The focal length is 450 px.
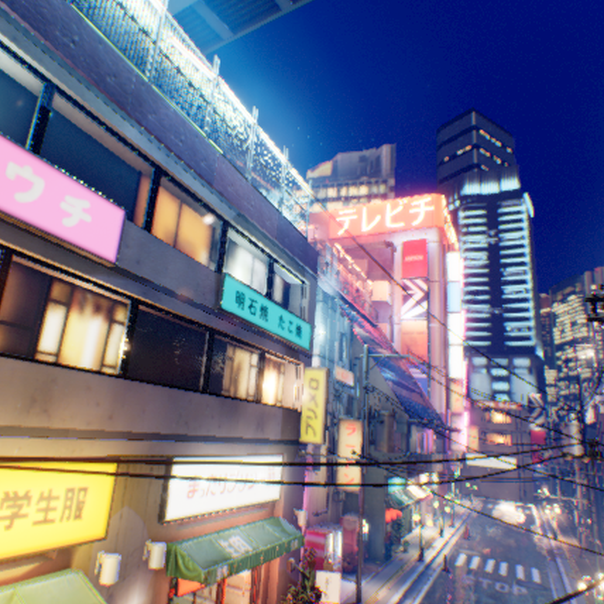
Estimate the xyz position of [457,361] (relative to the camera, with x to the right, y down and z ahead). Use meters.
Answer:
(15.69, 6.12, 47.82)

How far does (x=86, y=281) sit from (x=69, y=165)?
7.52ft

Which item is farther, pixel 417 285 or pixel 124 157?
pixel 417 285

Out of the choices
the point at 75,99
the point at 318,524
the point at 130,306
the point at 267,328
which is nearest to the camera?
the point at 75,99

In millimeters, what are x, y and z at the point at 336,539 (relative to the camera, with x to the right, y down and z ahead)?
(1485, 10842, 20885)

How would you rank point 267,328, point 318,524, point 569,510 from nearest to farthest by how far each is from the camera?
point 267,328 → point 318,524 → point 569,510

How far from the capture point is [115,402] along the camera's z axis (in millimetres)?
8027

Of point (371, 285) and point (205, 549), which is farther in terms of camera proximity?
point (371, 285)

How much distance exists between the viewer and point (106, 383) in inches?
310

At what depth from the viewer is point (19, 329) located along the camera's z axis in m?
7.01

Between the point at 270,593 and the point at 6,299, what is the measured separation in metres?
11.5

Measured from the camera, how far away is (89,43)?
7808 millimetres

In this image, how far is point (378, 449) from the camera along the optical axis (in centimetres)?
1861

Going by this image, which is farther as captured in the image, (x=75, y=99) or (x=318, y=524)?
(x=318, y=524)

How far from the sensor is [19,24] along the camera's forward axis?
260 inches

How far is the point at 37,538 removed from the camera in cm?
665

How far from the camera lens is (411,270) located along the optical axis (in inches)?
1957

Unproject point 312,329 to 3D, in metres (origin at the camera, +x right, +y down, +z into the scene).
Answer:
(0.32, 1.02, 16.82)

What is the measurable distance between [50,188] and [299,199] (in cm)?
1211

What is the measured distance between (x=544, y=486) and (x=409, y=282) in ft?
120

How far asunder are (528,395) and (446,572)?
159 feet

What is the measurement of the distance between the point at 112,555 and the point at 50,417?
9.55 feet

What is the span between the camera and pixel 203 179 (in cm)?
1097
